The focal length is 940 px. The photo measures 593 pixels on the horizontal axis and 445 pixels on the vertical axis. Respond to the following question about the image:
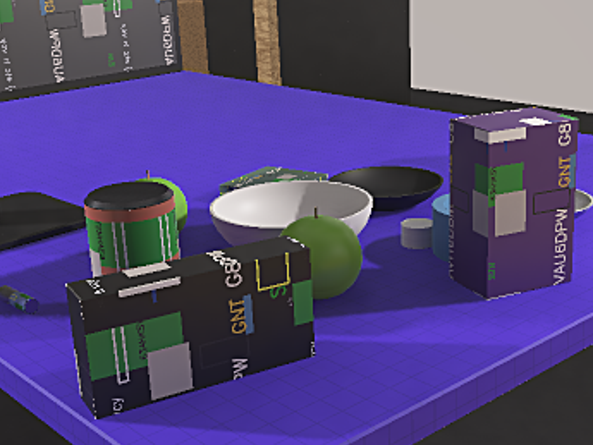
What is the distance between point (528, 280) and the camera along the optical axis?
82.2 centimetres

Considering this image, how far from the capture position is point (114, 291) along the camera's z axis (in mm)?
636

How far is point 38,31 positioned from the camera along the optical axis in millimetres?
1072

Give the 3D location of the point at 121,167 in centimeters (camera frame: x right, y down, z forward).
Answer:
(-24.4, -7.7, 132.7)

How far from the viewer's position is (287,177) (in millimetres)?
1150

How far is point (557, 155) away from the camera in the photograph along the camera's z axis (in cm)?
79.8

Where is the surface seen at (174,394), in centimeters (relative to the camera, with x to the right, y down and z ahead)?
(-8.6, 12.2, 67.5)

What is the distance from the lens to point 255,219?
100.5cm

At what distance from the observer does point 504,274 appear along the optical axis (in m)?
0.810

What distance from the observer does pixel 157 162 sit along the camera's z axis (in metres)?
1.346

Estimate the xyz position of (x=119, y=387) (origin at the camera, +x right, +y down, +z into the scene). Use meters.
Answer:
(-0.121, 0.113, 0.653)

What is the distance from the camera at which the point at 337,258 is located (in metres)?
0.798
